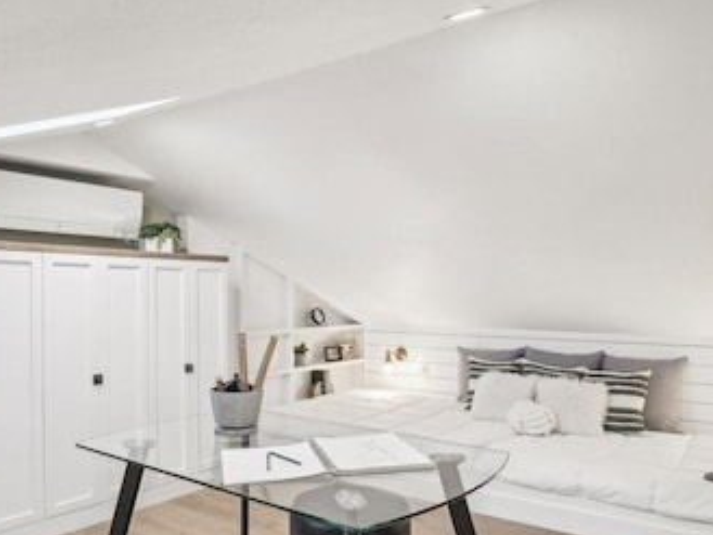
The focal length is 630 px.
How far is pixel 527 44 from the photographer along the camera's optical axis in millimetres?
2501

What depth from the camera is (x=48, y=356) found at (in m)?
3.35

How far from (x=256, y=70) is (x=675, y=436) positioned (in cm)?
321

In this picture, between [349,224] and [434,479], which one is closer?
[434,479]

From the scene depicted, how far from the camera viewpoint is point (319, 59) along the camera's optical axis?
2142mm

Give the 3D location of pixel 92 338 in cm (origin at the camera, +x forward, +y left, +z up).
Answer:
(355, 149, -41)

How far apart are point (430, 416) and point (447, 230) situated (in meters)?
1.31

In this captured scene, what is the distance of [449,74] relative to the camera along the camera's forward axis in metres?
2.75

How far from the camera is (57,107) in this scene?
2.02m

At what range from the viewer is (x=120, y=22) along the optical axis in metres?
1.16

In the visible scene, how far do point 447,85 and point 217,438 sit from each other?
176cm

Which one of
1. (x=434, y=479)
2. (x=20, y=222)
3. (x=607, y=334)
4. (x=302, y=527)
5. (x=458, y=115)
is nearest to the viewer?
(x=434, y=479)

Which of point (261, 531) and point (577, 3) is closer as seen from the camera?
point (577, 3)

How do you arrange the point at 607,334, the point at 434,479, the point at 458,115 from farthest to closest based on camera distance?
the point at 607,334, the point at 458,115, the point at 434,479

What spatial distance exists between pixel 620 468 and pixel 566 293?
1.23 meters

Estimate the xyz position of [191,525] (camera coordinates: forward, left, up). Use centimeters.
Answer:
(343, 92, -144)

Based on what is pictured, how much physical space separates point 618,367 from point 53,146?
3675 millimetres

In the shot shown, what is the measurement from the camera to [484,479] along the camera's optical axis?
6.00 feet

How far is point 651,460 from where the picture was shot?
10.8 feet

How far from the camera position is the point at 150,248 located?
13.3 feet

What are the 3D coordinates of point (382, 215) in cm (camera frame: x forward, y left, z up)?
(389, -16, 31)

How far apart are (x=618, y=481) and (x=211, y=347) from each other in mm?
2596

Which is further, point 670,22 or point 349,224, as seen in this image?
point 349,224
